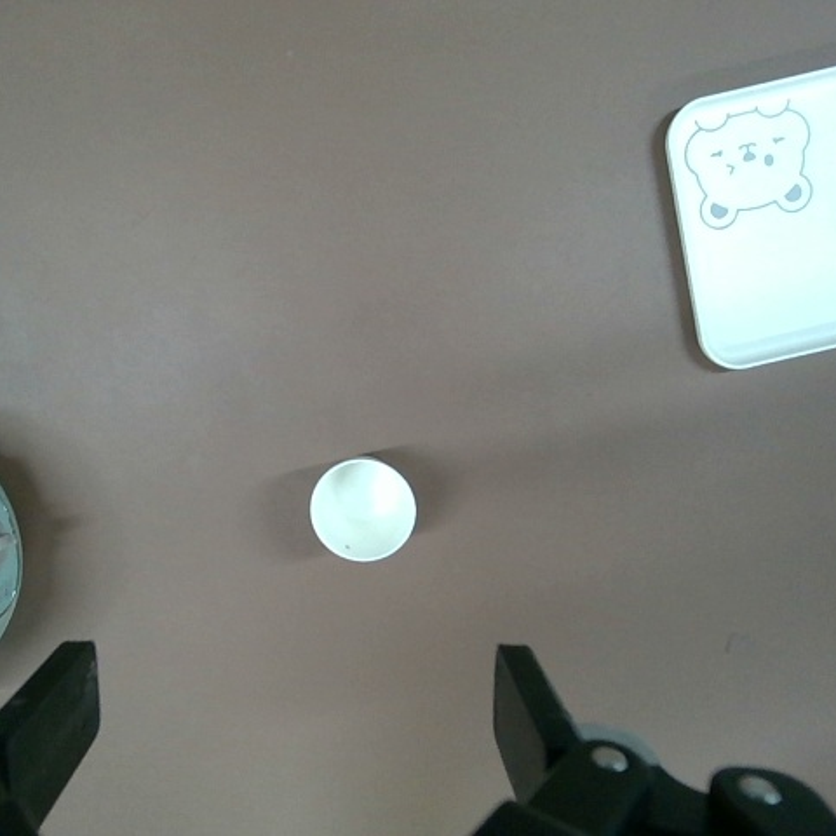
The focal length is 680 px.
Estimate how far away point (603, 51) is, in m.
0.542
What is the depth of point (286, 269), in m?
0.560
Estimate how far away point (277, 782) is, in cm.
60.8
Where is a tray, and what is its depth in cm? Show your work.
Location: (779, 164)
Edges: (773, 82), (820, 351)
Size in pixels = sqrt((820 - 773)**2 + (351 - 82)**2) = 273 px
True size ~ 22.3 cm
Depth = focal length * true size / size in pixels = 680 * 22.3 / 273 = 55.5 cm
